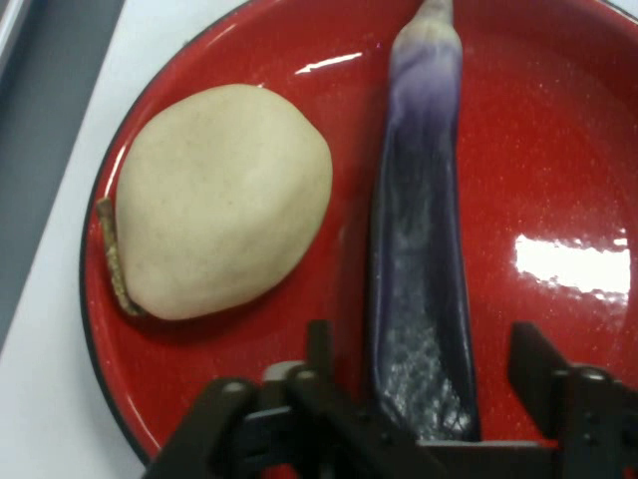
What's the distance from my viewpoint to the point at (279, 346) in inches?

9.4 inches

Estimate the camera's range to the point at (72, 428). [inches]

9.4 inches

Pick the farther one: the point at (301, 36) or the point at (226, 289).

the point at (301, 36)

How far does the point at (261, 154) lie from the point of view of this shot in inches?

8.0 inches

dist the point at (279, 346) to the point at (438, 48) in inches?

5.2 inches

